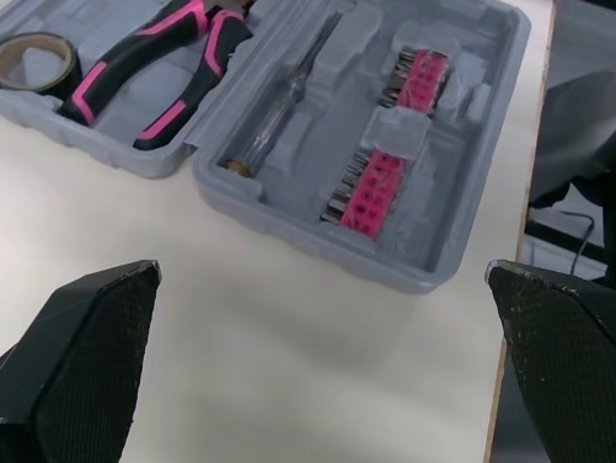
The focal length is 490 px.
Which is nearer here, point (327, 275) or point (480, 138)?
point (327, 275)

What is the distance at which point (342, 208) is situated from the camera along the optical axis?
0.210 metres

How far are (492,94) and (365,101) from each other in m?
0.067

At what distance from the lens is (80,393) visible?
63mm

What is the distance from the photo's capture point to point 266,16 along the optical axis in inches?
10.30

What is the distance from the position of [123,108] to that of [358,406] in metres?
0.169

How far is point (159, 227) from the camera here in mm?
203

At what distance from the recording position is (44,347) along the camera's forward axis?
6.1 centimetres

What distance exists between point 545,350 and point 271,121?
176 mm

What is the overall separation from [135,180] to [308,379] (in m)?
0.114

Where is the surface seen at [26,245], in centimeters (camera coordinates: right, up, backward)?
(-11.6, -0.6, -19.1)

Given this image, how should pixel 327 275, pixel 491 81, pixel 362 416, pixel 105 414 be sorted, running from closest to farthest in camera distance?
pixel 105 414 → pixel 362 416 → pixel 327 275 → pixel 491 81

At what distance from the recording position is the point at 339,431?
0.173 meters

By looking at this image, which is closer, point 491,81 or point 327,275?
point 327,275

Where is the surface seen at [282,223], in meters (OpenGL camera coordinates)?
(-0.011, 0.004, -0.196)

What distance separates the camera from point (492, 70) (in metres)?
0.272

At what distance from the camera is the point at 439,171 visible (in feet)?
0.760

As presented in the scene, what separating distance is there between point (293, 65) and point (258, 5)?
4.8 centimetres

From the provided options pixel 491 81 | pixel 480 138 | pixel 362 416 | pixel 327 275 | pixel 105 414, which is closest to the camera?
pixel 105 414

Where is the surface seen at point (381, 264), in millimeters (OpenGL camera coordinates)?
(29, -13, -192)

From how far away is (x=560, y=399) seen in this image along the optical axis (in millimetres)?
79

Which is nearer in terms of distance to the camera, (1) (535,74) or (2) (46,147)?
(2) (46,147)
